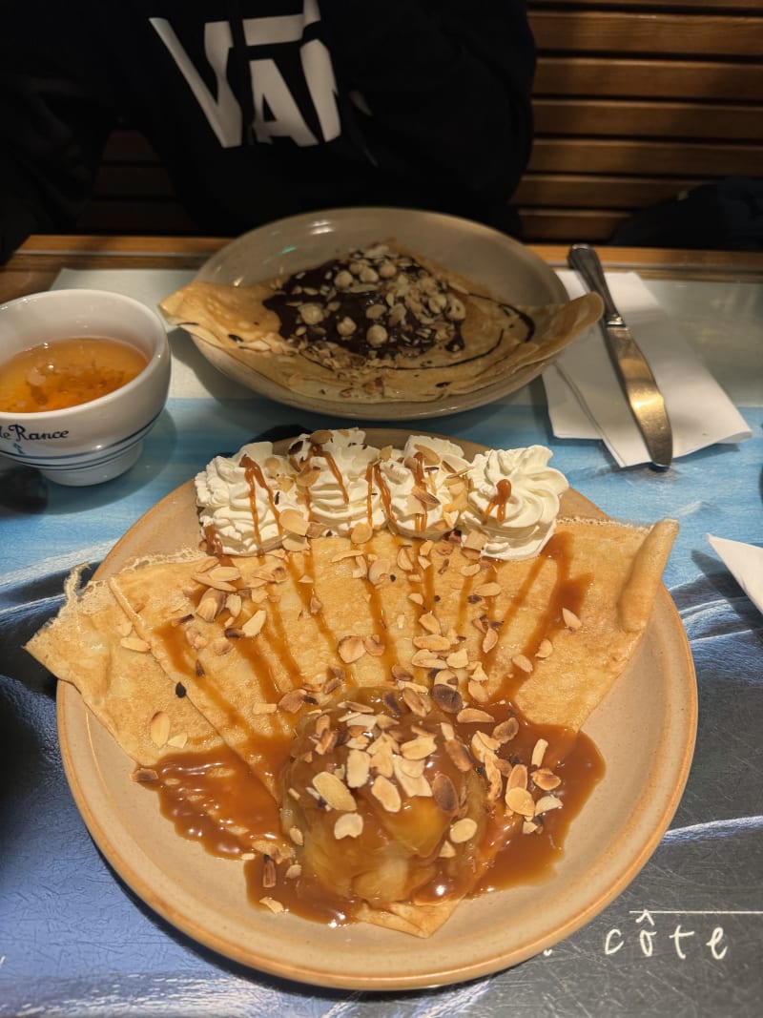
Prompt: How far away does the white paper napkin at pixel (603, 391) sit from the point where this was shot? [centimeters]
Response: 58.5

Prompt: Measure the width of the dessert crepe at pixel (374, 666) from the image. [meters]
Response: 0.252

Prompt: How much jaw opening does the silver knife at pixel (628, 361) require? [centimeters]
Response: 1.8

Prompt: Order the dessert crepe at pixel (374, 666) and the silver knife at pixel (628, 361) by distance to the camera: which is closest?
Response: dessert crepe

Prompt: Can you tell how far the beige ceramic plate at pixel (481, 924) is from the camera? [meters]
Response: 0.361

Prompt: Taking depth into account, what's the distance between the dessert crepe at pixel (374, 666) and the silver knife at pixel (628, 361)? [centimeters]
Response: 27.2

